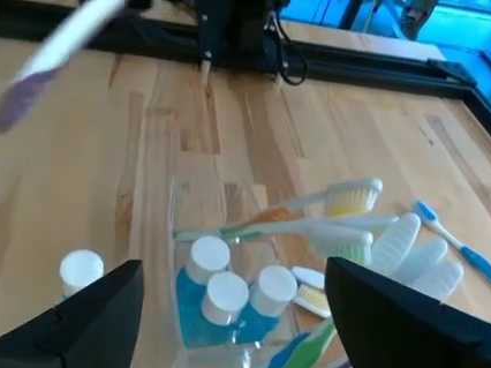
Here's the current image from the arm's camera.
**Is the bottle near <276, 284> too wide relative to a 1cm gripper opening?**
yes

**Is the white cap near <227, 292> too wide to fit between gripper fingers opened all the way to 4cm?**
no

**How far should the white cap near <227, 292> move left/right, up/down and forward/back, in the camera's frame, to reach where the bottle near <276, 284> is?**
right: 2.7cm; up: 0.3cm; forward: 0.8cm

